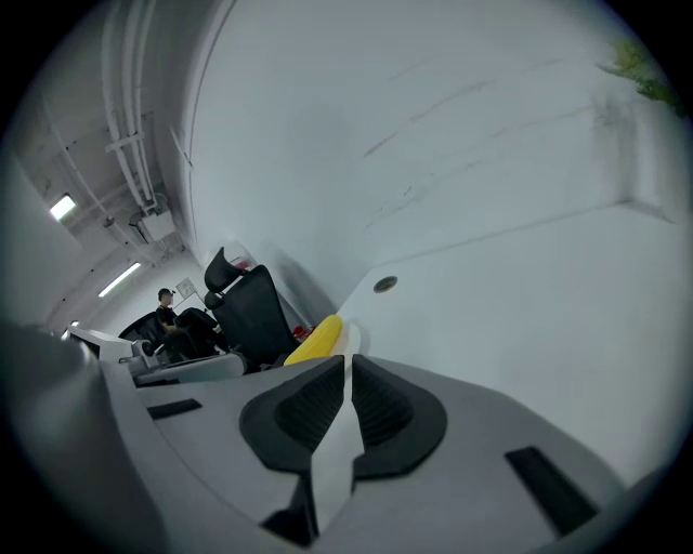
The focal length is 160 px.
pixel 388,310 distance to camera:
33 cm.
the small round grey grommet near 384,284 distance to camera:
43 cm.
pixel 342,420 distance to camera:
17 cm.
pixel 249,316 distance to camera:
93 cm.
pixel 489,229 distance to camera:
31 cm.
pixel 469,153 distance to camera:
25 cm.
